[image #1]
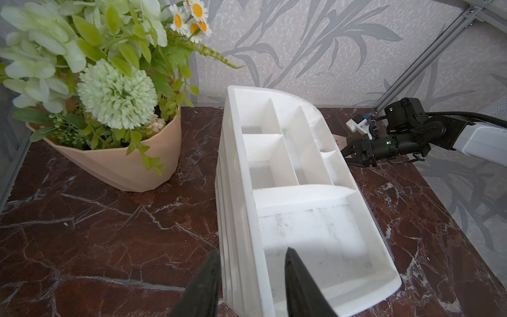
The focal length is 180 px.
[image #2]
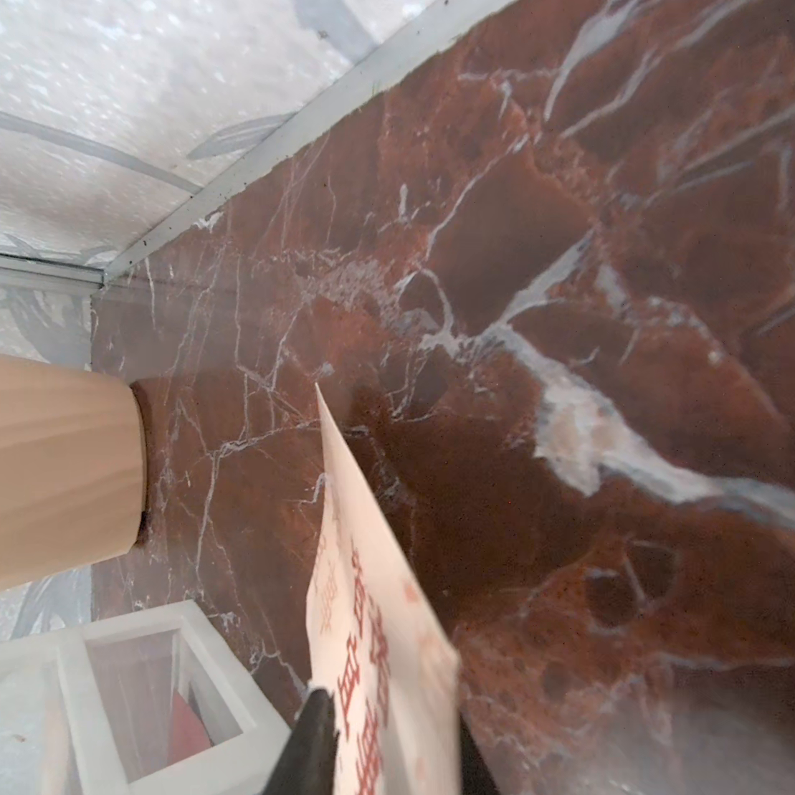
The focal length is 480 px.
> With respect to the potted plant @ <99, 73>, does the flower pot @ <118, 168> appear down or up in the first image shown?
Down
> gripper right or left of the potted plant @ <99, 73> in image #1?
Right
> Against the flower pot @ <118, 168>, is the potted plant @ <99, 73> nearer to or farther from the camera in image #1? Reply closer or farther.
Closer
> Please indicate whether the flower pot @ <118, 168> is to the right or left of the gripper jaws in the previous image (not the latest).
Left
